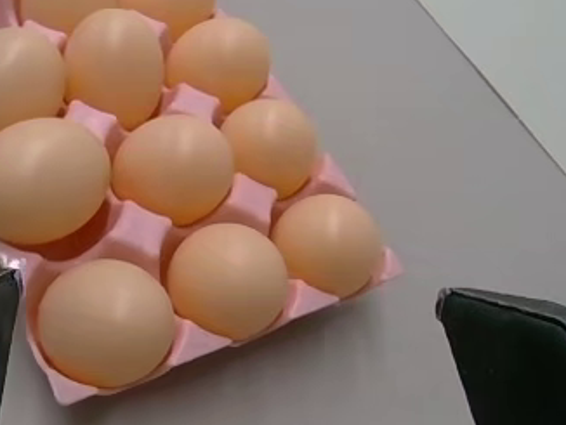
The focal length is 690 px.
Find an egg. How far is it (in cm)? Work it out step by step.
Location: (37, 181)
Endpoints: (10, 125), (65, 234)
Span in pixels = √((65 − 10)² + (234 − 125)²) = 122 px
Physical span ≈ 3.9 cm
Depth = focal length × physical span ÷ span in pixels = 690 × 3.9 ÷ 122 = 22.1 cm
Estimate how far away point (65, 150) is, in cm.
21.6
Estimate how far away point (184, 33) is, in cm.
28.3
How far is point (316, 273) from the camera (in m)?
0.236
